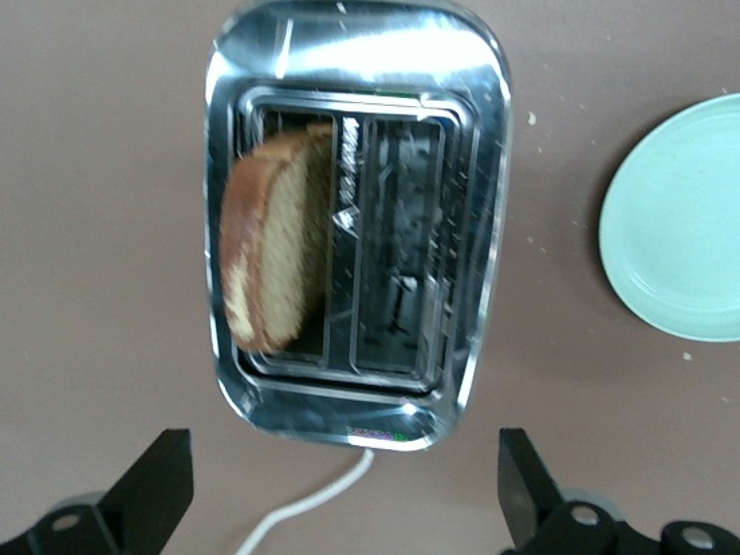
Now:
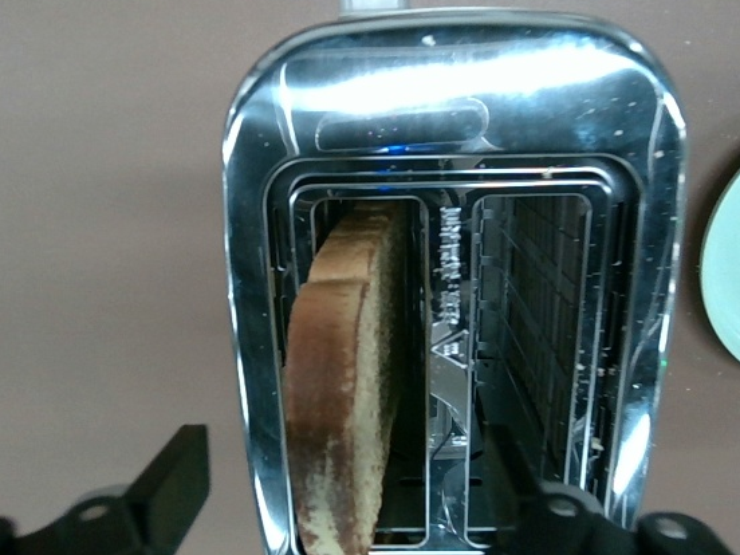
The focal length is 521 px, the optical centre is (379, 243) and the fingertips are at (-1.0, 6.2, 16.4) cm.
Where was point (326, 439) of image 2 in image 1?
[241, 242]
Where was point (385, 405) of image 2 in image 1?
[310, 271]
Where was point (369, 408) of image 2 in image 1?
[284, 249]
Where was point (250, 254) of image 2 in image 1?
[219, 140]
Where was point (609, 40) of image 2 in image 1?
[457, 18]
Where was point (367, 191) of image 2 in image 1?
[300, 106]
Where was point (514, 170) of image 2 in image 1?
[397, 101]
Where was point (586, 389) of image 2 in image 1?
[438, 263]
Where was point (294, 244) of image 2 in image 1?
[249, 139]
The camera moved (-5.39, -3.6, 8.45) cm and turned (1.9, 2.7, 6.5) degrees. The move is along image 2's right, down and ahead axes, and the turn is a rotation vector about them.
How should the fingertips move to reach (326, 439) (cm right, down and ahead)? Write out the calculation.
Match in image 1: (241, 242)
Lens distortion: small
Without the rotation = (241, 242) rotated by (-1.9, -2.7, -6.5) degrees = (216, 277)
Shift in y = 277 - 439 = -162 px
Pixels from centre = 277 - 243 = 34 px
Depth = (focal length * move down - pixels from centre * move ahead) / shift = (521 * (-3.6) - 34 * 8.45) / (-162) = (-1875.6 - 287.3) / (-162) = -2162.9 / (-162) = 13.4 cm
Right of the camera = (x - centre x) * depth / focal length = (326 - 379) * 13.4 / 521 = -1.4 cm
Down from the camera = (y - centre y) * depth / focal length = (439 - 243) * 13.4 / 521 = 5.0 cm
From the fingertips = (right, down, depth) - fingertips = (-1.4, 5.0, 13.4) - (-1.0, 6.2, 16.4) = (-0.4, -1.2, -3.0) cm
Would the fingertips close on that exact spot? maybe
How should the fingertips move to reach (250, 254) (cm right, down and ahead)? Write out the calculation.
Match in image 1: (219, 140)
Lens distortion: small
Without the rotation = (219, 140) rotated by (-1.9, -2.7, -6.5) degrees = (183, 177)
Shift in y = 177 - 254 = -77 px
Pixels from centre = 177 - 243 = -66 px
Depth = (focal length * move down - pixels from centre * move ahead) / shift = (521 * (-3.6) - (-66) * 8.45) / (-77) = (-1875.6 - (-557.7)) / (-77) = -1317.9 / (-77) = 17.1 cm
Right of the camera = (x - centre x) * depth / focal length = (250 - 379) * 17.1 / 521 = -4.2 cm
Down from the camera = (y - centre y) * depth / focal length = (254 - 243) * 17.1 / 521 = 0.4 cm
From the fingertips = (right, down, depth) - fingertips = (-4.2, 0.4, 17.1) - (-1.0, 6.2, 16.4) = (-3.2, -5.8, 0.7) cm
Would the fingertips close on that exact spot? no
